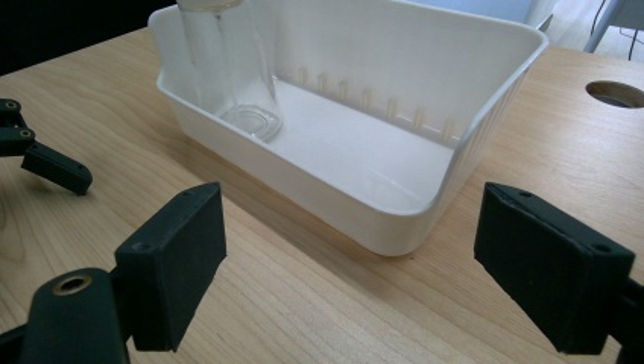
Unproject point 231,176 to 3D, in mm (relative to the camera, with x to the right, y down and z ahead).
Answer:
(-66, -4, 243)

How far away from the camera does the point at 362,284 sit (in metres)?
0.179

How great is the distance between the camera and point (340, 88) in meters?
0.301

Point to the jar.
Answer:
(228, 69)

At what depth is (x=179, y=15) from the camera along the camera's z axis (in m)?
0.242

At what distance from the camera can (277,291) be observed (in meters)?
0.178

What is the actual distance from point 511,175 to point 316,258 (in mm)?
152

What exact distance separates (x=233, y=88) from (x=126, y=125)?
0.131 meters

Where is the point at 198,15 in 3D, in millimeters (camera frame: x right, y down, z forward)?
(-74, -100, 197)

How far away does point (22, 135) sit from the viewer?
0.684 ft

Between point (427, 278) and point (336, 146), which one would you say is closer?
point (427, 278)

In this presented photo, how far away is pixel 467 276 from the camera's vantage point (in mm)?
180

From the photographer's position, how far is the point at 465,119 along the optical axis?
0.242 meters

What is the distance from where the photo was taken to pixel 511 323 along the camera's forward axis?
0.529 ft

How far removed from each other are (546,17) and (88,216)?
2.406 metres

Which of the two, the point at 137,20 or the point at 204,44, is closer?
the point at 204,44

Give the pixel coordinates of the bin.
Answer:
(486, 129)

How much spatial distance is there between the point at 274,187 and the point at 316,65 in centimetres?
14.7

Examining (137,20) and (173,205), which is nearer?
(173,205)
